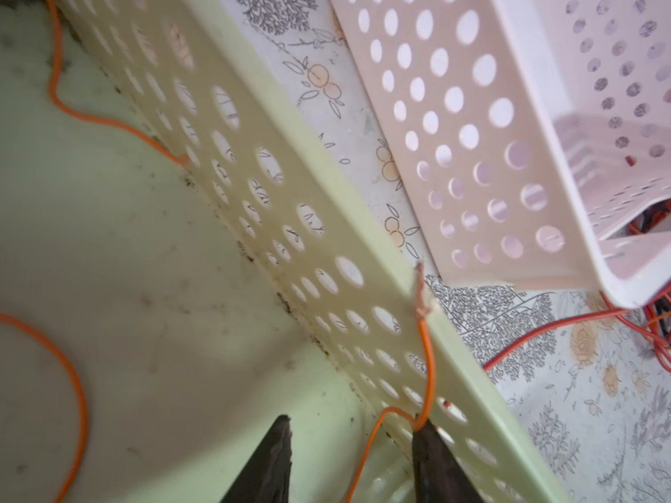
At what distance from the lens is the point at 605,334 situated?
0.209m

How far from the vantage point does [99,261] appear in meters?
0.112

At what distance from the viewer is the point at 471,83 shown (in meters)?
0.112

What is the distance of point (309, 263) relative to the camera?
3.57 inches

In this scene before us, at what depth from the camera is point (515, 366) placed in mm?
175

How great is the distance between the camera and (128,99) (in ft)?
0.403

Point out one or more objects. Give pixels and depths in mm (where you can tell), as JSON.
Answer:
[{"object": "white perforated basket", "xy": [446, 122], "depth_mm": 128}, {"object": "orange cable", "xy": [430, 364]}]

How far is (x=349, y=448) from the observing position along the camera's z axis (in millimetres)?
130

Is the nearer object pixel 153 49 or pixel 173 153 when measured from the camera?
pixel 153 49

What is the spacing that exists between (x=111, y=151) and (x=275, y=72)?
80mm

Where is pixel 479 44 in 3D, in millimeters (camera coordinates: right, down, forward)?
(52, -70, 105)

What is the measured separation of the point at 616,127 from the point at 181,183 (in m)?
0.303

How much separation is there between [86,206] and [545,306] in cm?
25.4

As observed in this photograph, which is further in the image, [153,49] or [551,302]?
[551,302]

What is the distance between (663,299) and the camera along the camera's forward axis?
0.219m

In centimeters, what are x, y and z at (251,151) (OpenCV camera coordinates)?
(-2.1, -2.3, 7.5)

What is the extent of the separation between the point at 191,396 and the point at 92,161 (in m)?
0.091

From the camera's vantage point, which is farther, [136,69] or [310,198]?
[136,69]
